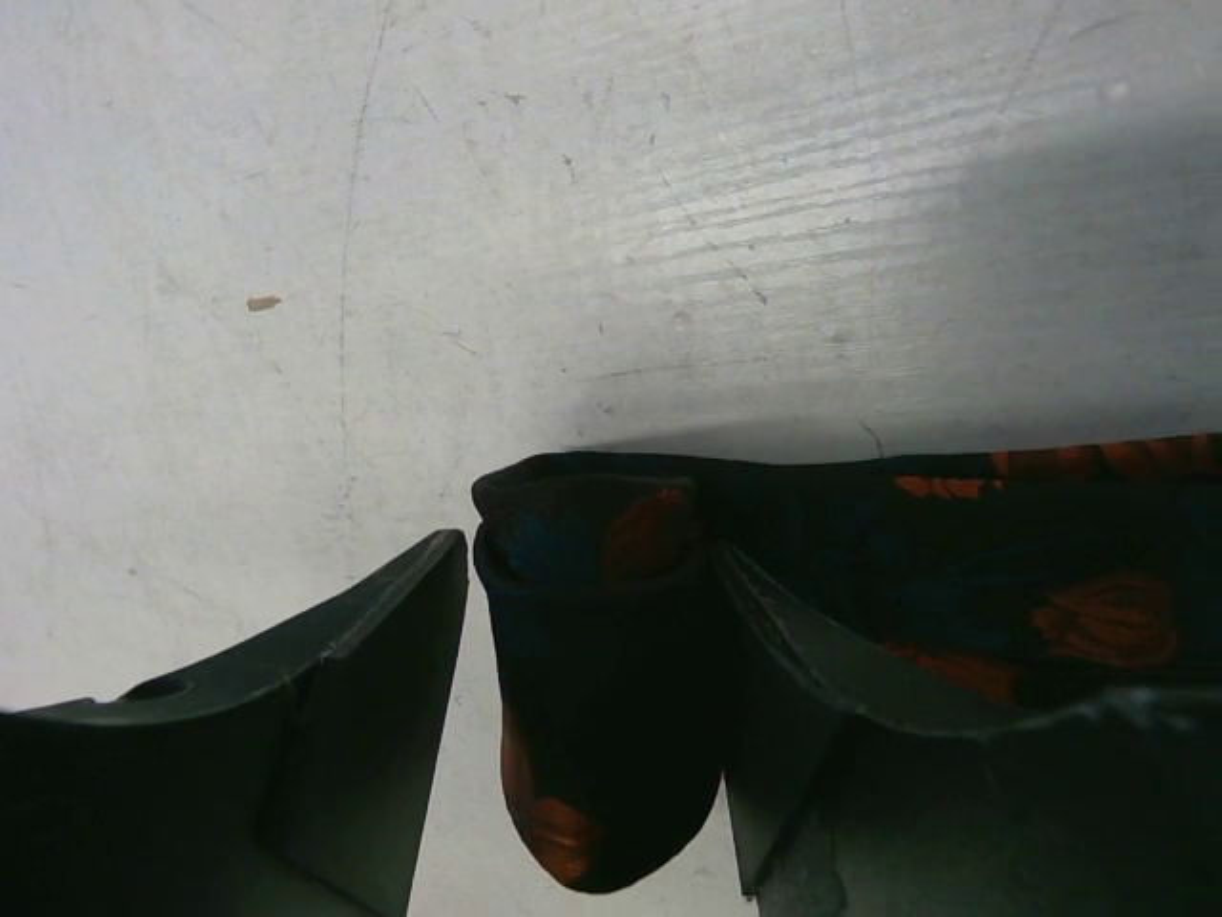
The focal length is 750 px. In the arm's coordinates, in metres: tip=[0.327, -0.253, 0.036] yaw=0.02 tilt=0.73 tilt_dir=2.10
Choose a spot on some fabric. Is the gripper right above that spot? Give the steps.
Fabric: pixel (1045, 577)
Where the gripper would land: (581, 553)
Error right in the image ≈ 0.080 m
Error up in the image ≈ 0.007 m (as if seen from straight overhead; perspective puts the point's pixel below the landing spot)
Image right, in the arm's axes = (cos(yaw), sin(yaw)) = (cos(0.02), sin(0.02)) = (1.000, 0.020)
Image up, in the arm's axes = (-sin(yaw), cos(yaw)) = (-0.020, 1.000)
Move = error right × image right + error up × image up = 0.080 × (1.000, 0.020) + 0.007 × (-0.020, 1.000) = (0.080, 0.009) m
Target = tip + move = (0.327, -0.253) + (0.080, 0.009) = (0.407, -0.244) m
Distance to move = √(0.080² + 0.009²) = 0.081 m
Lined up (within 0.02 m)? 0.081 ≥ 0.02, so no
